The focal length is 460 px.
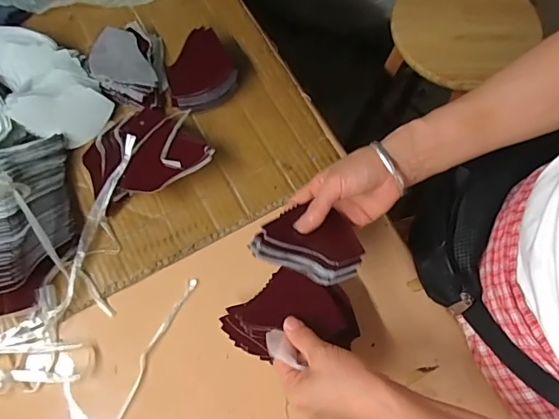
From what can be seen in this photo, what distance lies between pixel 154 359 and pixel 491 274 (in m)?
0.35

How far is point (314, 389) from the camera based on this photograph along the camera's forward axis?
37.4 cm

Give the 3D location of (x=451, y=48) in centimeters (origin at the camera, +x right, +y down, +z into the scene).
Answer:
(32.2, -30.1, 86.6)

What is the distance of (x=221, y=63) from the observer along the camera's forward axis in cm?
59.1

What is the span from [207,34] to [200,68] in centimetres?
5.1

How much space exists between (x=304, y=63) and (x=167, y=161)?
1333 mm

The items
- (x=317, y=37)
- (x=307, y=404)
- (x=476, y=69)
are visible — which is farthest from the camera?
(x=317, y=37)

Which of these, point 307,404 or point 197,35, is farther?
point 197,35

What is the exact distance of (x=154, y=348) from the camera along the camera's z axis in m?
0.50

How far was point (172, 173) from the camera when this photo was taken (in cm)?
53.9

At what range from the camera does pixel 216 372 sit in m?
0.49

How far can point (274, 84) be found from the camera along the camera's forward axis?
608mm

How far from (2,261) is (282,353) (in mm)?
307

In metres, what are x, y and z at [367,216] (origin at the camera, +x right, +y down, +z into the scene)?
(0.093, 0.008, 0.483)

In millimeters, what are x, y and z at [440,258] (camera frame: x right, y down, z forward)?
(165, 50, 463)

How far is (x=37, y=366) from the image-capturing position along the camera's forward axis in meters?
0.49

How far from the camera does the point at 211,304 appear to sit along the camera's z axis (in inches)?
19.91

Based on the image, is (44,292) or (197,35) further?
(197,35)

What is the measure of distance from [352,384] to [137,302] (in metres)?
0.27

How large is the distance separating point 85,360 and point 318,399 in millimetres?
273

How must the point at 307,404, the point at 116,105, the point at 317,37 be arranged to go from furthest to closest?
the point at 317,37
the point at 116,105
the point at 307,404

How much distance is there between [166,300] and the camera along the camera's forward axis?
521 mm
